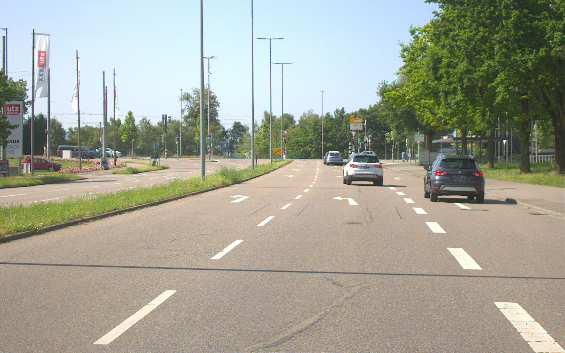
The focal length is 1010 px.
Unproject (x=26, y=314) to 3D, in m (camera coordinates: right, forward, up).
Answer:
(-2.33, 9.22, -1.29)

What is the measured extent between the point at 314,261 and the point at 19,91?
5621 cm

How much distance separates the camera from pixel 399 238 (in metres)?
18.3

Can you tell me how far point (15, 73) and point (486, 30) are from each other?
3251cm

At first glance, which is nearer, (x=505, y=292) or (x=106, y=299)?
(x=106, y=299)

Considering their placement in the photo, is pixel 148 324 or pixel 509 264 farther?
pixel 509 264

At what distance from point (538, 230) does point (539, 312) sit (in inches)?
423

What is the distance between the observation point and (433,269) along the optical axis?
529 inches

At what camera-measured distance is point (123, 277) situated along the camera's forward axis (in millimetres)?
11865

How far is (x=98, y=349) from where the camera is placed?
773cm

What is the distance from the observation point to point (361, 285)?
453 inches

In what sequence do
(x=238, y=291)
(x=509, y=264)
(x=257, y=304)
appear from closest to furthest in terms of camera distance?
(x=257, y=304) < (x=238, y=291) < (x=509, y=264)

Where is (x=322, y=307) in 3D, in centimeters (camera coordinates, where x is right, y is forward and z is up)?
(42, 1001, -133)

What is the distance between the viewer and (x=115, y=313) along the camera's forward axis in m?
9.41

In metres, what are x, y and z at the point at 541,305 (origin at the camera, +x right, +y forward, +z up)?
(2.69, 10.40, -1.36)

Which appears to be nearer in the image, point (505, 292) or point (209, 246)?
point (505, 292)

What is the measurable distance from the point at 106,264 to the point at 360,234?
6.49 metres

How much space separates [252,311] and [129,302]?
136 centimetres

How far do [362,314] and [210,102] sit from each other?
3349cm

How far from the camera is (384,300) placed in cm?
1053

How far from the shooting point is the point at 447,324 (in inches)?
362

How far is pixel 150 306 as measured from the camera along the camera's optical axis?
9.87m

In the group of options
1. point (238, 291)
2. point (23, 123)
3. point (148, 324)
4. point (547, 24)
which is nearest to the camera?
point (148, 324)
